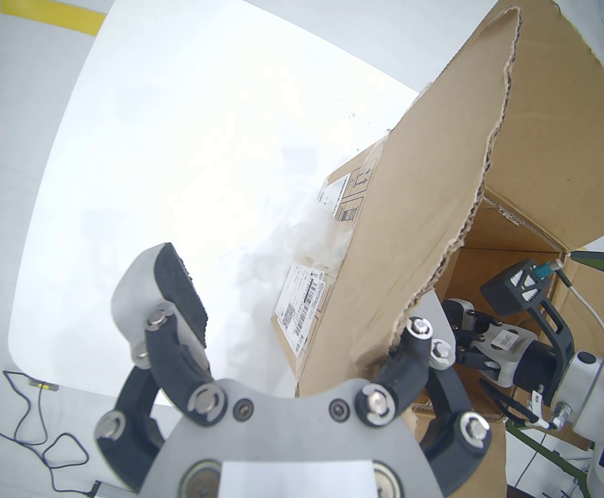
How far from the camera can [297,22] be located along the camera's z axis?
903 mm

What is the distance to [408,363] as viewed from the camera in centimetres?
7.1

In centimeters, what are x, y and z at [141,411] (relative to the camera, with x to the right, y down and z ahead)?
(-5.1, 5.4, 7.1)

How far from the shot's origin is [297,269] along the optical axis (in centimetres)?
30.1

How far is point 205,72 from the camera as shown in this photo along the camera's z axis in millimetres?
295

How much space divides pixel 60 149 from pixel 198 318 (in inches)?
13.15

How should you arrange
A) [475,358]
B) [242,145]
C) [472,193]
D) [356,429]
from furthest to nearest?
1. [242,145]
2. [475,358]
3. [472,193]
4. [356,429]

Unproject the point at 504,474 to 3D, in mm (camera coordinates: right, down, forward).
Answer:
(254, 269, 230)

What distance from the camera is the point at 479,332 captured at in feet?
0.976

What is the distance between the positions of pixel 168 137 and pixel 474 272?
519 millimetres

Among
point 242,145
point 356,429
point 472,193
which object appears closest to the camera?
point 356,429

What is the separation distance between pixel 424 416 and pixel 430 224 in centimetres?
23.7

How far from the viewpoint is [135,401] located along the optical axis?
0.235ft

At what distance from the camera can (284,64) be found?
1.045 ft

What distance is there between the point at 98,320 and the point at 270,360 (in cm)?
24.0

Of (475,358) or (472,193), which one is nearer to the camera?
(472,193)

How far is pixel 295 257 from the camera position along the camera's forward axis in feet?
1.088

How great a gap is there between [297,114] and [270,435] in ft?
1.216

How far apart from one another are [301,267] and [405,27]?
148.6 centimetres

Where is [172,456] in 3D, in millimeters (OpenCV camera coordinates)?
(-30, 52, 53)

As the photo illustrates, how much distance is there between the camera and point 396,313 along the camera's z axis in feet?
0.282

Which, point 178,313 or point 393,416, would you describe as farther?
point 178,313

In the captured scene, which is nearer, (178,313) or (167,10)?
(178,313)
